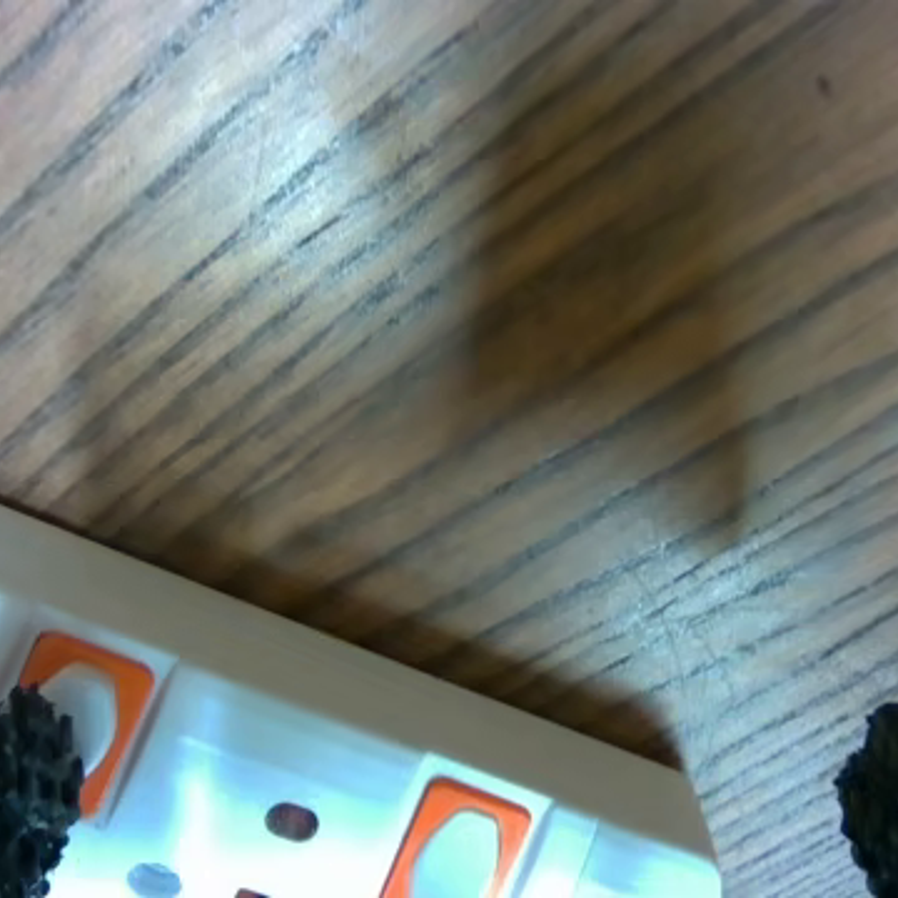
### How far do the arm's fingertips sit from the orange-red switch at <66, 662>?
Options: 0.12 m | 0.08 m | 0.05 m | 0.18 m
0.05 m

